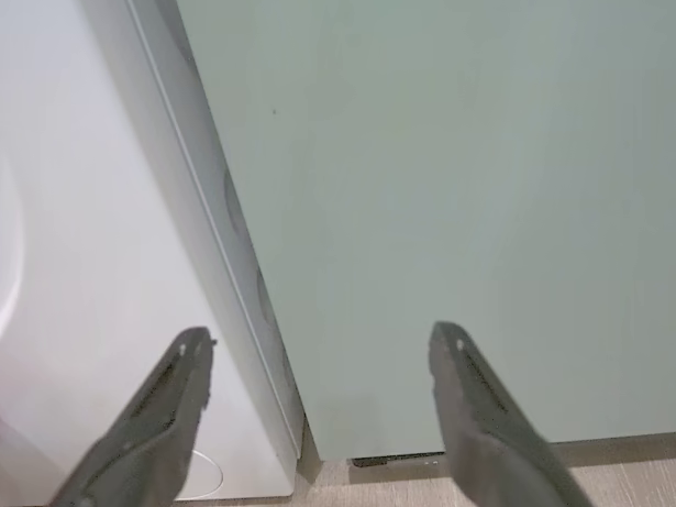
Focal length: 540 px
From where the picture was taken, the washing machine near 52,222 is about 30.2cm away.
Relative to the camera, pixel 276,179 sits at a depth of 29.0cm.
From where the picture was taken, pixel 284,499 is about 54.1cm away.
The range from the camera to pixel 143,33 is 24.9cm.
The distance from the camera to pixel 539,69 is 25.5cm.
